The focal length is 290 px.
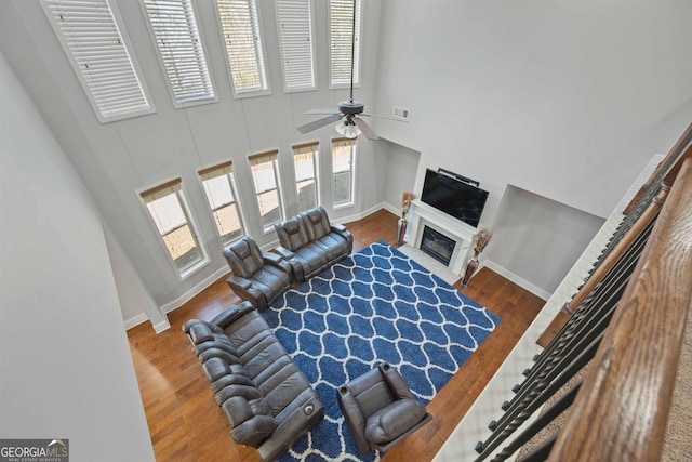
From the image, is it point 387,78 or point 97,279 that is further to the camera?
point 387,78

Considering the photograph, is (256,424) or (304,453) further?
(304,453)

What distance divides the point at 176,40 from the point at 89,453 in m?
4.56

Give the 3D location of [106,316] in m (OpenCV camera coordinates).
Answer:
(-1.89, 0.68, 2.30)

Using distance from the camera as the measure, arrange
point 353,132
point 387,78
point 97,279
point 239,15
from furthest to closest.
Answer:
point 387,78
point 239,15
point 353,132
point 97,279

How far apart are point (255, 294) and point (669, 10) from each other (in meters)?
6.19

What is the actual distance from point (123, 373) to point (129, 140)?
3078 mm

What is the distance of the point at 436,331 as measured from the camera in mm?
4957

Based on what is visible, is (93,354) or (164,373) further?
(164,373)

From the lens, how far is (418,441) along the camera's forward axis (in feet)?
12.1

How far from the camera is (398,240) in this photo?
6.80m

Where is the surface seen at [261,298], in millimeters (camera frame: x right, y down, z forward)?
(-1426, 1126, 4883)

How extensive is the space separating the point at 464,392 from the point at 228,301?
4.20 m

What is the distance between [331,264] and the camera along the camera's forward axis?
19.6 feet

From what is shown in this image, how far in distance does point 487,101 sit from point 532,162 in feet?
4.00

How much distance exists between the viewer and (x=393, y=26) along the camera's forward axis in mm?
5465

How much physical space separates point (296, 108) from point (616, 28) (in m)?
4.54

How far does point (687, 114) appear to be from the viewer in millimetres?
3219

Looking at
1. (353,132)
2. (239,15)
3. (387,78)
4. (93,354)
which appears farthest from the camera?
(387,78)

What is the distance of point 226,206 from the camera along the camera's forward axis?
549 centimetres

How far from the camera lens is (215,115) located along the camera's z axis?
4.59 metres

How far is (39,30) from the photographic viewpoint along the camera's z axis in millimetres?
2951

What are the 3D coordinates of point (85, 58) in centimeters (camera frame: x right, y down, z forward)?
(-296, -196, 331)
